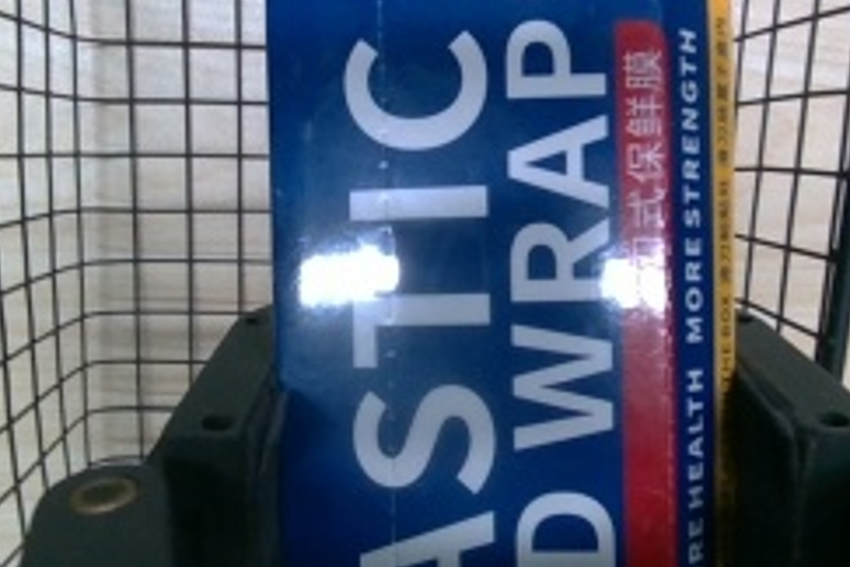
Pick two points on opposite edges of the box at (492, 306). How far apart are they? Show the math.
True size ≈ 4.7 cm
Edges: (278, 309), (729, 304)
Size in the image = √((729 - 278)² + (309 - 304)²) = 451 px
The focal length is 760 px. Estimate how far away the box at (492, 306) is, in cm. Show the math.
Depth = focal length × true size / size in the image = 760 × 4.7 / 451 = 7.9 cm
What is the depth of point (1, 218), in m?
0.186
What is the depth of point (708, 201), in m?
0.078
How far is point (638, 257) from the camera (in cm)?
7.7
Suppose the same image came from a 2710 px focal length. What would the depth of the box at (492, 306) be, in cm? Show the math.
Depth = focal length × true size / size in the image = 2710 × 4.7 / 451 = 28.2 cm
